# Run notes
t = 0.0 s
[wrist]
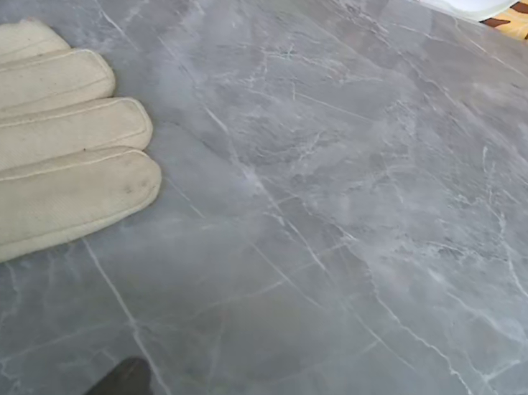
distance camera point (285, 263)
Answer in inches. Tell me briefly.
Maybe 11.2 in.

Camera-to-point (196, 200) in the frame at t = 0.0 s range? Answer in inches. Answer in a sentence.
The depth is 11.7 in.

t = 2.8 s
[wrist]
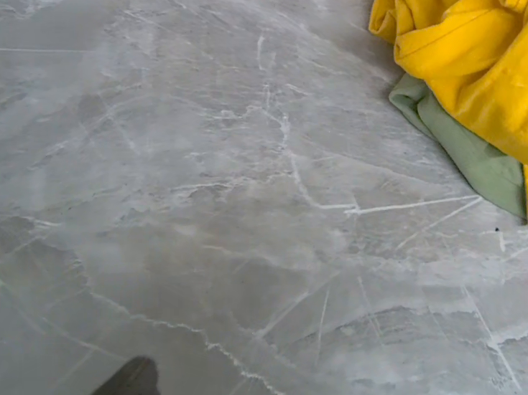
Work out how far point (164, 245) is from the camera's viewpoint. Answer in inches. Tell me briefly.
Around 9.9 in.

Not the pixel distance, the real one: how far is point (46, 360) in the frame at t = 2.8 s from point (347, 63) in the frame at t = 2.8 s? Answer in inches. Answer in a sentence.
My estimate is 8.3 in.

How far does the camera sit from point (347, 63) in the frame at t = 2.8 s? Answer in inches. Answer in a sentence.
It's about 12.2 in away.

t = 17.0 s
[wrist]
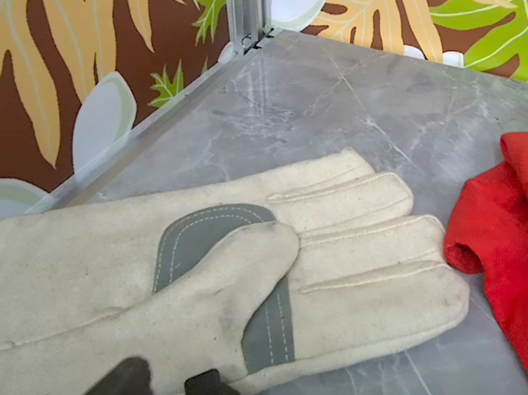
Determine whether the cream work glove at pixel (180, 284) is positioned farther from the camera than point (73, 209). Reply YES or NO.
NO

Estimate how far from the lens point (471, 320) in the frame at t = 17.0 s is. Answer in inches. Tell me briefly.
10.0 in from the camera.

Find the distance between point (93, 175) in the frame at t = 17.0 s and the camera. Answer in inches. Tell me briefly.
Estimated at 17.5 in.

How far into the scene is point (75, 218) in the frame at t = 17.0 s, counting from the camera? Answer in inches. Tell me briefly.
About 12.5 in.

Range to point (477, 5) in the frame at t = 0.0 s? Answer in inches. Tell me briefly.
19.2 in.

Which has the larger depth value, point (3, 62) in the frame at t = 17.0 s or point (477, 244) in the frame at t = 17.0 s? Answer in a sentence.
Point (3, 62) in the frame at t = 17.0 s, it's more distant.

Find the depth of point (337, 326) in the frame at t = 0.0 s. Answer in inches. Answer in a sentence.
The depth is 10.7 in.

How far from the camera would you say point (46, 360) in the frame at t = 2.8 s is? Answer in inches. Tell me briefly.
Roughly 9.1 in.

